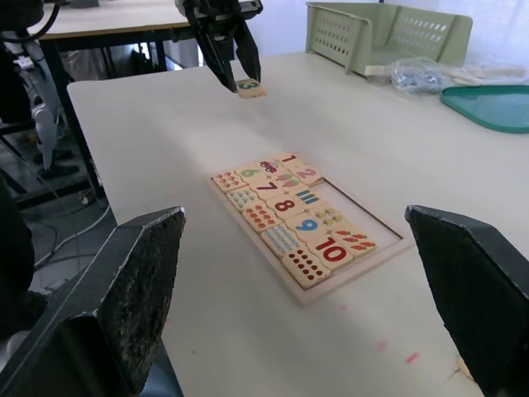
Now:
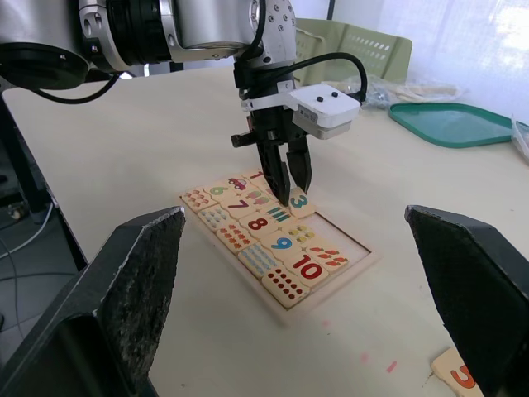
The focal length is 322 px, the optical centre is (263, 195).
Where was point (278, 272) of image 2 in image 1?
[300, 253]
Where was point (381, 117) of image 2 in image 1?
[431, 101]
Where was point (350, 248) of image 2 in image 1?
[379, 233]
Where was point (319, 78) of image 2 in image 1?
[364, 62]
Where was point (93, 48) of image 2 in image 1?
moved
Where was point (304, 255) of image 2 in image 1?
[329, 237]
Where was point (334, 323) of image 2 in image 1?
[353, 307]
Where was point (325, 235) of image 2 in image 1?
[354, 219]
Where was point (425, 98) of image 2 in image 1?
[485, 81]
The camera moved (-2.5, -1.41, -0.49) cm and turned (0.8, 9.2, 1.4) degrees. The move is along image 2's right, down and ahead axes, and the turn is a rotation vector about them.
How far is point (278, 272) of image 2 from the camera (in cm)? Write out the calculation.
In image 1: (300, 253)
Lens distortion: small
Corrected for the turn = (300, 253) rotated by (-0.8, -9.2, -1.4) degrees = (250, 257)
Parallax in x = 250 − 278 = -28 px
Pixels from centre = 250 − 263 = -13 px
Depth = (focal length × move right − pixels from centre × move ahead) / parallax = (322 × (-2.5) − (-13) × (-0.49)) / (-28) = (-805 − 6.37) / (-28) = -811.37 / (-28) = 29.0 cm
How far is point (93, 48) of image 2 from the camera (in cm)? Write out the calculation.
In image 1: it moved, so can't triangulate
Depth ≈ 25.0 cm
